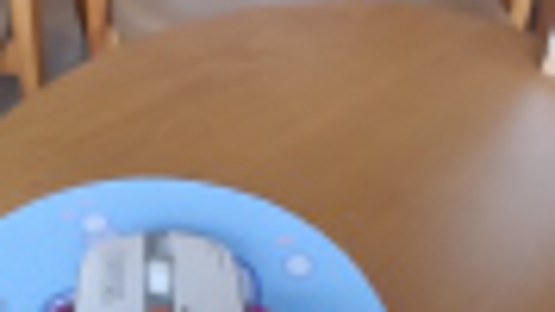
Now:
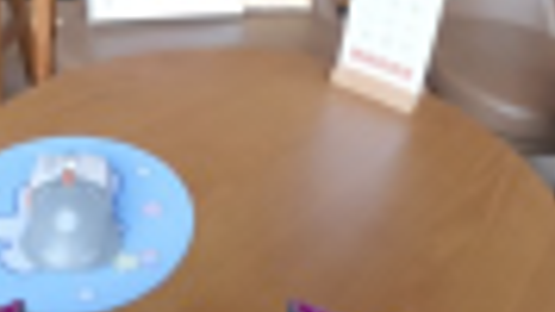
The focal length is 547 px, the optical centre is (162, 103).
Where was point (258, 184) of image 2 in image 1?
[497, 279]
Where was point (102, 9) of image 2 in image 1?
out of view
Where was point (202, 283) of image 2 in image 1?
out of view
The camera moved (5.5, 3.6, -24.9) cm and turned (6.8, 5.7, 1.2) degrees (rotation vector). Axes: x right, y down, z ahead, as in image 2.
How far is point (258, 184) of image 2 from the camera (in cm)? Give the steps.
In image 1: (497, 279)
Lens distortion: too large to triangulate
Depth ≈ 46.5 cm
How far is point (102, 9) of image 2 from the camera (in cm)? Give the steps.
In image 1: out of view, so can't triangulate
Depth ≈ 94.0 cm
